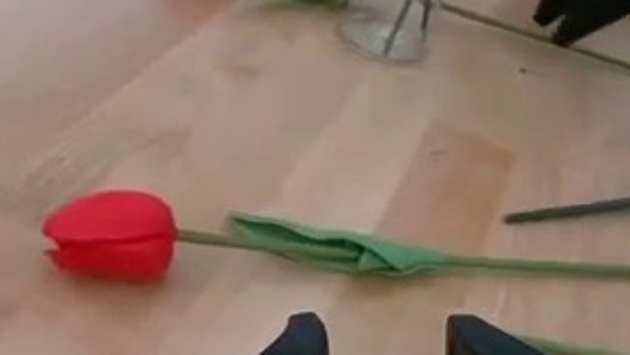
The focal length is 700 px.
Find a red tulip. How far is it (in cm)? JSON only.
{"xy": [112, 231], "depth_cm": 24.5}
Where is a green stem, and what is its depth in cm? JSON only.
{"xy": [476, 263], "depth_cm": 31.5}
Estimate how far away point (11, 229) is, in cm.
26.9
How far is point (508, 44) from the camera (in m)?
0.476
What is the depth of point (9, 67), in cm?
33.4
